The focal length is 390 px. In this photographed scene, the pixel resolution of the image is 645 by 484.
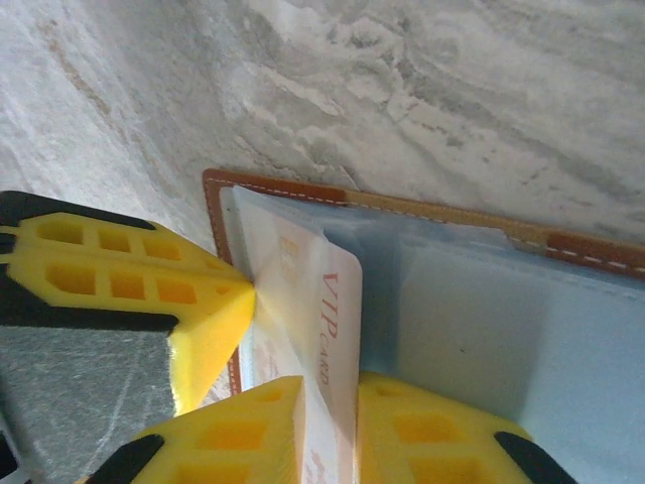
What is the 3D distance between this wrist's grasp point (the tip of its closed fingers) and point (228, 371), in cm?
9.2

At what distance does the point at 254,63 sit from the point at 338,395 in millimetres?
82

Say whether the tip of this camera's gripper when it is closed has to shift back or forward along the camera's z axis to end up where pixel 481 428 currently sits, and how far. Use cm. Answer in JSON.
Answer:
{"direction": "back", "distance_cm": 2.9}

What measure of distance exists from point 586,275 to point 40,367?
0.099 m

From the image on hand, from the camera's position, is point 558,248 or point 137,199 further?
point 137,199

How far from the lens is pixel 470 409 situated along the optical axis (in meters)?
0.071

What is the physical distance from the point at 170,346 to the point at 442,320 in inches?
2.35

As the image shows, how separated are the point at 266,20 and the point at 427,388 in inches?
3.54

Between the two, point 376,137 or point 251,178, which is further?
point 251,178

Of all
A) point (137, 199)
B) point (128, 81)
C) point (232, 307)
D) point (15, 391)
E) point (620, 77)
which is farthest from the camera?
point (137, 199)

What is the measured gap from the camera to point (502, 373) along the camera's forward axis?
69 millimetres

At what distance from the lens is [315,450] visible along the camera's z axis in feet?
0.326

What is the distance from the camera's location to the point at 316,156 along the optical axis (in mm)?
95

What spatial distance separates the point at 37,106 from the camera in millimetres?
230

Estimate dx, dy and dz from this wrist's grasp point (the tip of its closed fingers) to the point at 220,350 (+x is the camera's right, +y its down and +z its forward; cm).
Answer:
(-3.0, -0.5, 1.6)

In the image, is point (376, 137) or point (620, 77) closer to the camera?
point (620, 77)

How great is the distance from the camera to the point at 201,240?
0.491 feet

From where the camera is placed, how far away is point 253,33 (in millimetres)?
95

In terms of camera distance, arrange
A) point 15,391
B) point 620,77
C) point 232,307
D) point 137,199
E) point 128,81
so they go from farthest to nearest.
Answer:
point 137,199
point 128,81
point 232,307
point 15,391
point 620,77

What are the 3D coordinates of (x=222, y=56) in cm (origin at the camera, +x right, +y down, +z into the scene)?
(-2.8, -5.0, 10.6)

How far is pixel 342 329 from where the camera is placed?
8.0 centimetres

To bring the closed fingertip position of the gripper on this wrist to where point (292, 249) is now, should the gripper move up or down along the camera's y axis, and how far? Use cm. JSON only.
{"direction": "up", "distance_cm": 3.4}

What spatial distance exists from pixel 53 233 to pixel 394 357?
3.55 inches

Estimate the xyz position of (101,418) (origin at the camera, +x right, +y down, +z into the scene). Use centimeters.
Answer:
(-5.2, 4.1, 9.1)

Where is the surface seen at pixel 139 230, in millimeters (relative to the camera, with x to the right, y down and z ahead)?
(-55, -4, 116)

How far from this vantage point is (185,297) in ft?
0.342
